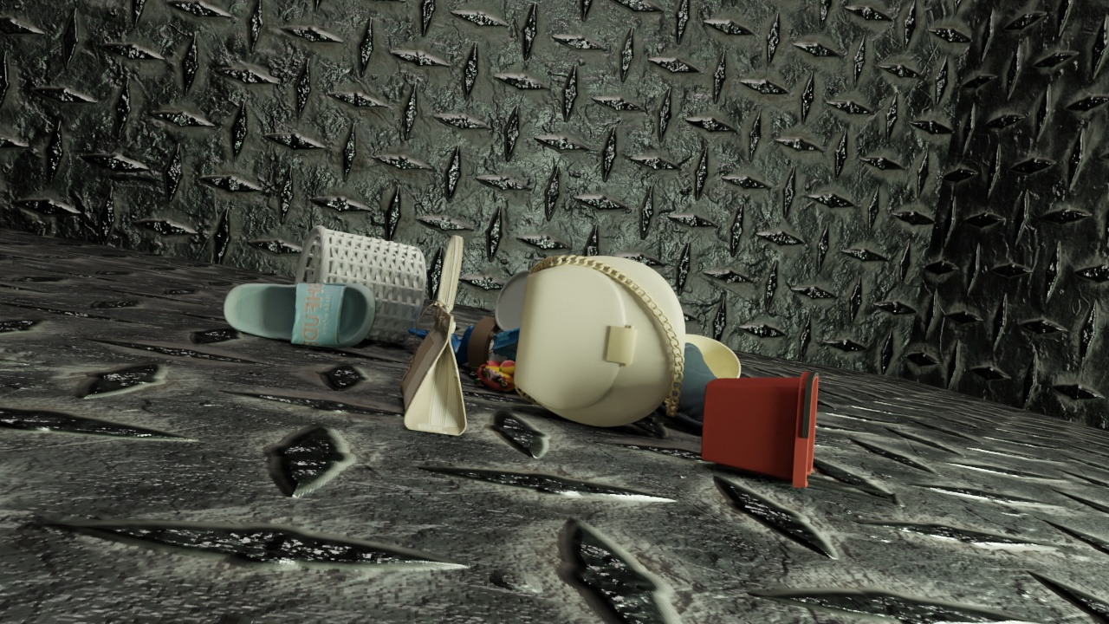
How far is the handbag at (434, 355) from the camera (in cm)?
86.2
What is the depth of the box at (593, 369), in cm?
118.1
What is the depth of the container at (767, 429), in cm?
86.8
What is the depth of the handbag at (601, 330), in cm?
101.0
